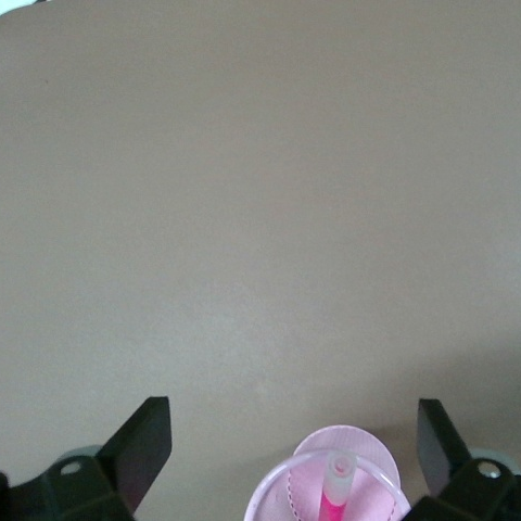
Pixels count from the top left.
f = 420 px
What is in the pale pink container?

A bright pink marker-like stick with a clear end is in it.

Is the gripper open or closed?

It's open.

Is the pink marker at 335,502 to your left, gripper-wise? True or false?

False

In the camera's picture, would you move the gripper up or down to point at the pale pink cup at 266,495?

Down

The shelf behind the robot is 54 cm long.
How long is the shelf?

54 cm

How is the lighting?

The lighting is soft and a little dim, with a faint sheen on the surface.

